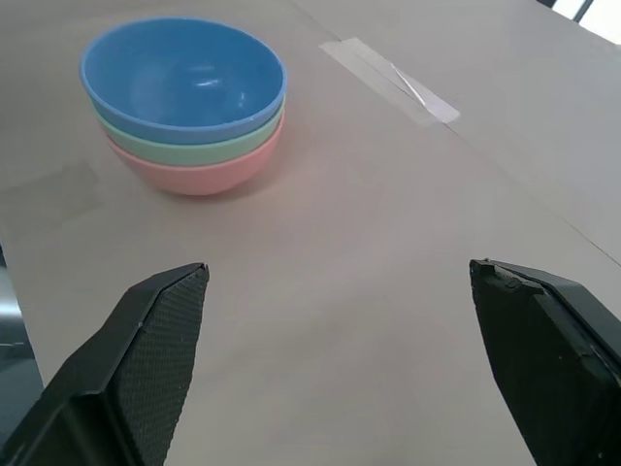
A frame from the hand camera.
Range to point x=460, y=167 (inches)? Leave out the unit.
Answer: 14.1
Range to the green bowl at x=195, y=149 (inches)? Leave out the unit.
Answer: 9.1
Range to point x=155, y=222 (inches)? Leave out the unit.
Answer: 11.0
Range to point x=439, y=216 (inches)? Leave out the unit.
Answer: 12.5
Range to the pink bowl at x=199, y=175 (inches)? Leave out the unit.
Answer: 9.8
